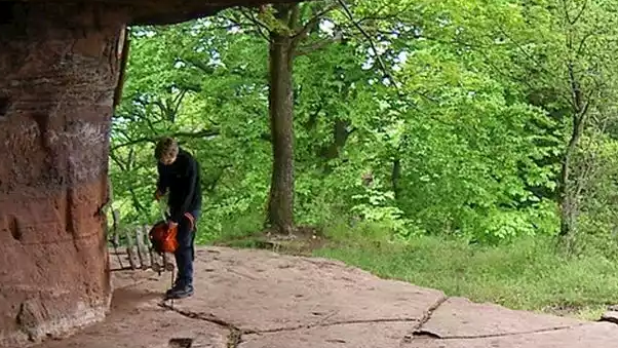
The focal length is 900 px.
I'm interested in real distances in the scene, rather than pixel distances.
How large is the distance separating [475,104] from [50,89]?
29.2 feet

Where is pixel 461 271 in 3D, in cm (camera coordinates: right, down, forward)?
(220, 141, 1284)

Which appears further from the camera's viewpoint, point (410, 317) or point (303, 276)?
point (303, 276)

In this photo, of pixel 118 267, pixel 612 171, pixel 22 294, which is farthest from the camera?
pixel 612 171

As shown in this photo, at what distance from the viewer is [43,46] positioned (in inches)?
296

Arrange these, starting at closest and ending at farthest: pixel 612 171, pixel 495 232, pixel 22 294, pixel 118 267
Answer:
pixel 22 294 → pixel 118 267 → pixel 612 171 → pixel 495 232

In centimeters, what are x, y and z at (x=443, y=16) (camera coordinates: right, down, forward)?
(226, -262, 1473)

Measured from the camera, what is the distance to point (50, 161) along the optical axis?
8.32m

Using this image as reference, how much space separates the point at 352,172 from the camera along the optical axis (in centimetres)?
1786

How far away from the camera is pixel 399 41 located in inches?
613

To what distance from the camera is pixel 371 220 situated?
1717cm

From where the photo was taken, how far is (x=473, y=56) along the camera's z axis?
51.4ft

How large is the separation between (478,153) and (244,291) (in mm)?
8212

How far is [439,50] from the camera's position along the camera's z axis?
15.9 metres

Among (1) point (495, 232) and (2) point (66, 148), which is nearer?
(2) point (66, 148)

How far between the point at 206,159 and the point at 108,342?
36.0 feet

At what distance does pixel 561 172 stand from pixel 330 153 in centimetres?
480

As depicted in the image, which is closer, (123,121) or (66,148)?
(66,148)

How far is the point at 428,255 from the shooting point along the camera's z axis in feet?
45.7

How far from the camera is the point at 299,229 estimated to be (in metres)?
15.2

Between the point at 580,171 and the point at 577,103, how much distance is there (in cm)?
112

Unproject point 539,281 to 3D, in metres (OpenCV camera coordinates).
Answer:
(3.06, 1.43, 11.75)

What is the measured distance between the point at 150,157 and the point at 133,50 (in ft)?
9.47
